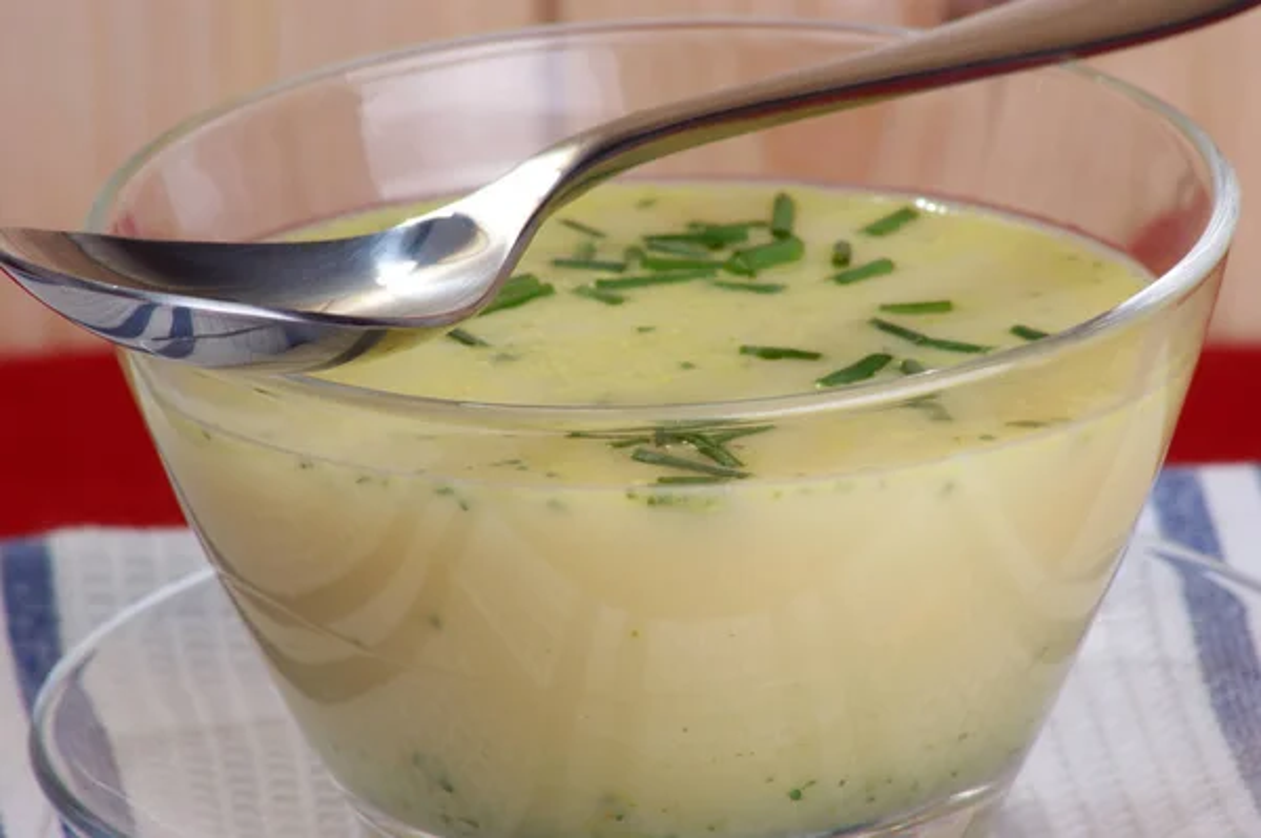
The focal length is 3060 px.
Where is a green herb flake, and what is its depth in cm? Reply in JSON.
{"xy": [927, 339], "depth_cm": 32.3}
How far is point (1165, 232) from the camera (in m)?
0.341
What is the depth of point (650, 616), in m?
0.289
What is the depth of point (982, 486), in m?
0.291
